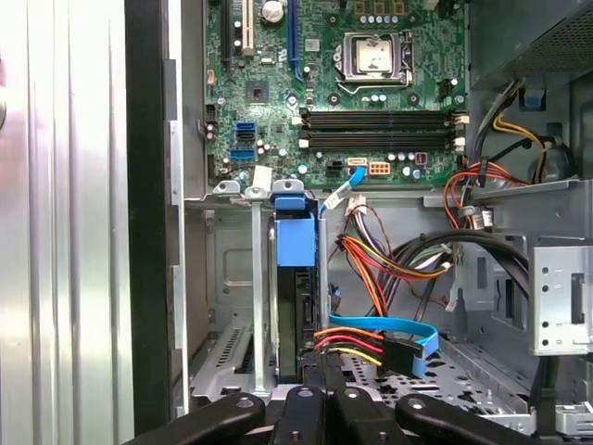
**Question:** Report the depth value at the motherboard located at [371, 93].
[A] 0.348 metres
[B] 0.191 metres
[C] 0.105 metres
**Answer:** A

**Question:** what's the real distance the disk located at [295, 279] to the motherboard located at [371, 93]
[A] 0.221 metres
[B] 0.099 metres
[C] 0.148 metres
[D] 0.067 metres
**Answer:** A

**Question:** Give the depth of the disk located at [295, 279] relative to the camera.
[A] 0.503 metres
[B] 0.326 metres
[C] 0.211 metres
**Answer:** C

